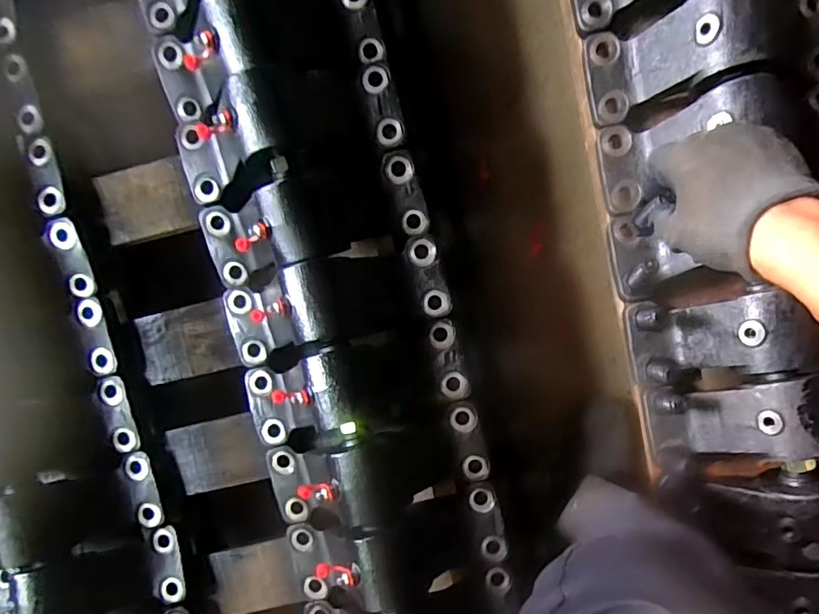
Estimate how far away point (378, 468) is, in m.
0.465
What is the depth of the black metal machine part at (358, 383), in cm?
51.3
